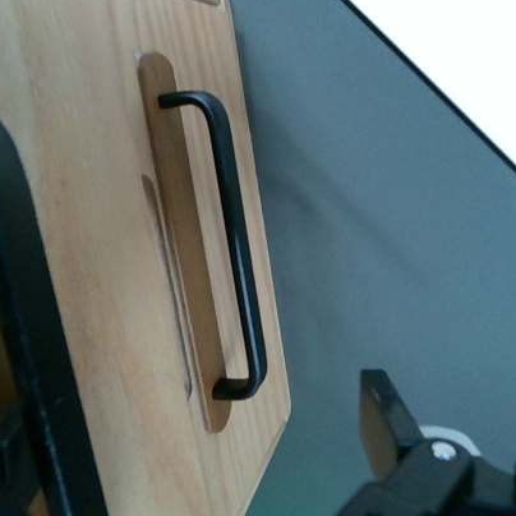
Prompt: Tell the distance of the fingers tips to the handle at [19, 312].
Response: The gap is 7.0 centimetres.

